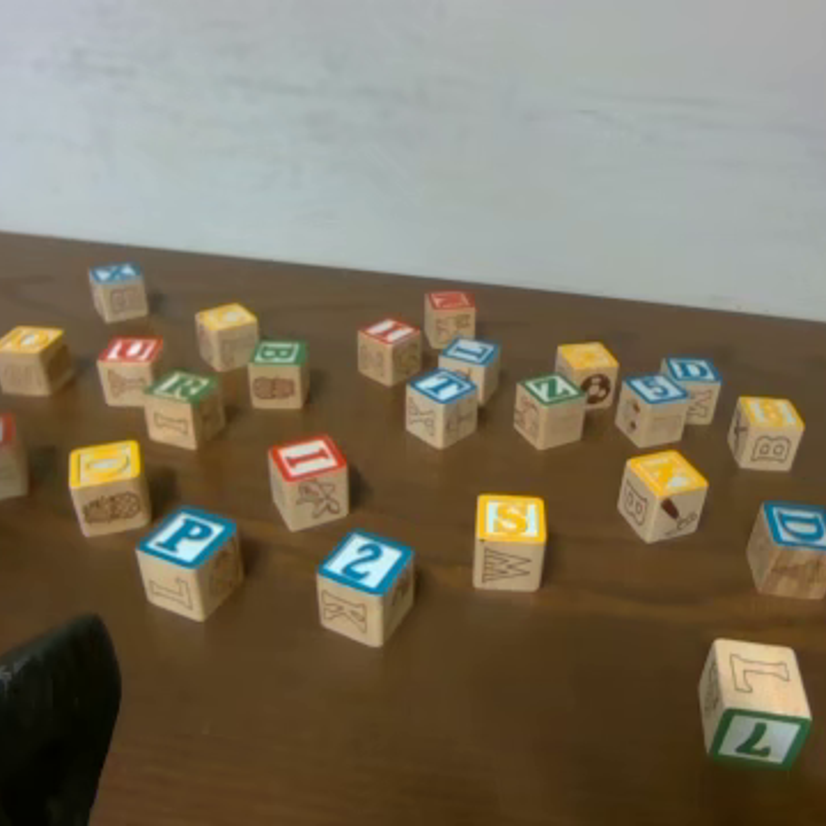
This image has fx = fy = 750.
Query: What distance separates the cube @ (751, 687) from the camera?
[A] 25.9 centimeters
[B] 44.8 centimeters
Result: [A]
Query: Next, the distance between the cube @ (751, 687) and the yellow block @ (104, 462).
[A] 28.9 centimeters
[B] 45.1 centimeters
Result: [A]
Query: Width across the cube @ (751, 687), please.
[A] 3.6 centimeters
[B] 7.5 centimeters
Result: [A]
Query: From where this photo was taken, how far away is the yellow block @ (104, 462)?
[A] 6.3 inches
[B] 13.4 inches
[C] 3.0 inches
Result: [B]
